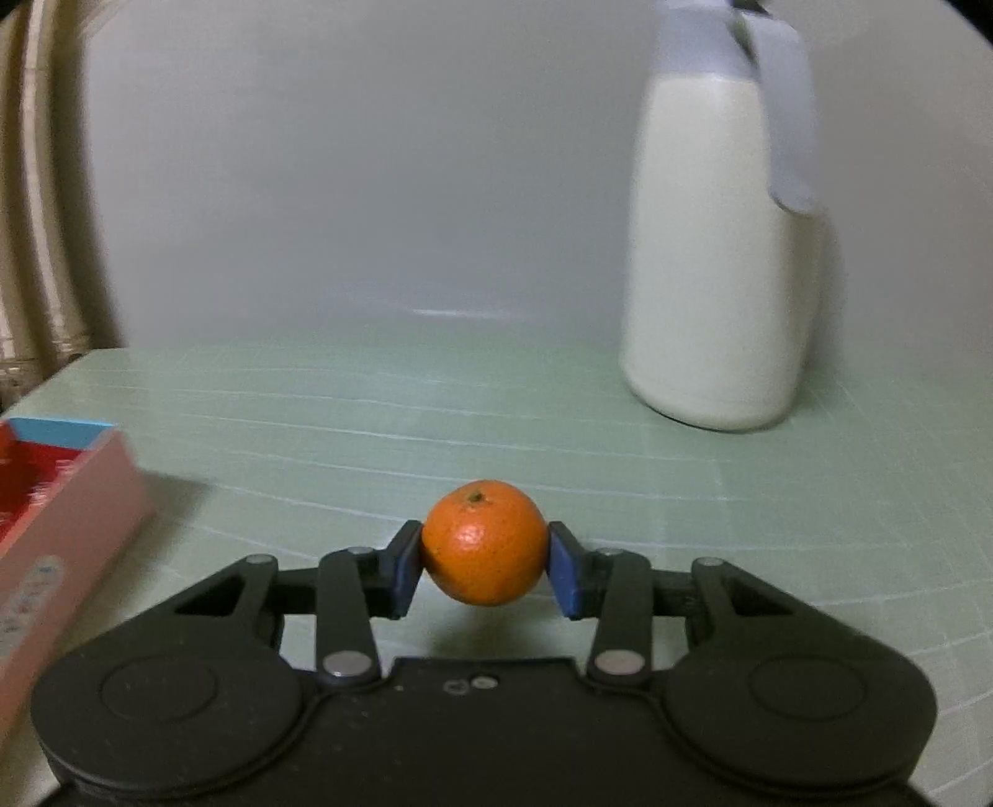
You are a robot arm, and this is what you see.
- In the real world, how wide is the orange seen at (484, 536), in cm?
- approximately 3 centimetres
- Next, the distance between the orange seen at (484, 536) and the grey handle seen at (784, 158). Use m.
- approximately 0.19 metres
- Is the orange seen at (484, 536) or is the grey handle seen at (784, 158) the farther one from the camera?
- the grey handle
